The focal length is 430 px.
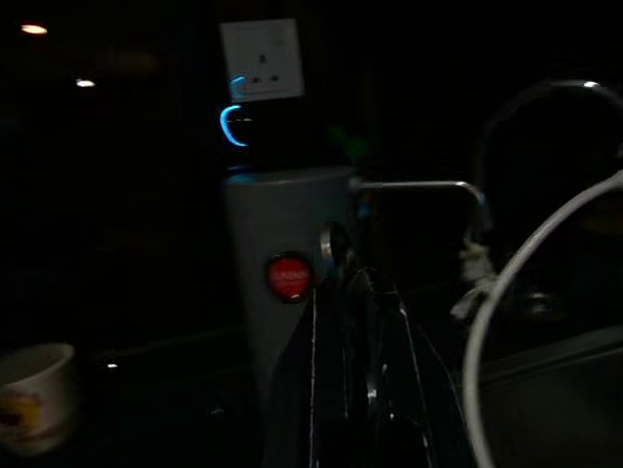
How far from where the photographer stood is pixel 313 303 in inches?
3.45

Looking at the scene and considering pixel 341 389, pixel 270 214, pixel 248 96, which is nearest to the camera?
pixel 341 389

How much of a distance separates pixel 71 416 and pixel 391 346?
458 millimetres

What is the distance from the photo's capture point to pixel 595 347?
1.677 feet

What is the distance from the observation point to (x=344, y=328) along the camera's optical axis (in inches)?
3.12

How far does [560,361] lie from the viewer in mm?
498

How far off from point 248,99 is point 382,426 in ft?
1.437

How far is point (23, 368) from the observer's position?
42.7 cm

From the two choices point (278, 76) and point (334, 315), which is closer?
point (334, 315)

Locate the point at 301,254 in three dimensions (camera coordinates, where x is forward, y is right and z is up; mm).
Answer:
(358, -9, -17)

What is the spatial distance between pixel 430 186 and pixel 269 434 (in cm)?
30.0

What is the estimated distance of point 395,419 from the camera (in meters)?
0.066

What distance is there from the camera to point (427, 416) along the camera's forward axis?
0.218 feet

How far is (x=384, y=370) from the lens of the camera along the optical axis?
7.3 cm

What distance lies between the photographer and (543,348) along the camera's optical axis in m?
0.507

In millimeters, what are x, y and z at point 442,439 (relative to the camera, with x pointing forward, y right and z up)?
(63, 20, -31)

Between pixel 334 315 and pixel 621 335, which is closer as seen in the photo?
pixel 334 315

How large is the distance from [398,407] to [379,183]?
306 mm

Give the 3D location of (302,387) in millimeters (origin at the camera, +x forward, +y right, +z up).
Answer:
(69, -1, -25)

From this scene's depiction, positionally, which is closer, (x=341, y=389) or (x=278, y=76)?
(x=341, y=389)

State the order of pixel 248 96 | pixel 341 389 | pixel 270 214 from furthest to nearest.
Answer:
1. pixel 248 96
2. pixel 270 214
3. pixel 341 389

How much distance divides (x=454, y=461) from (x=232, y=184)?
0.330 metres
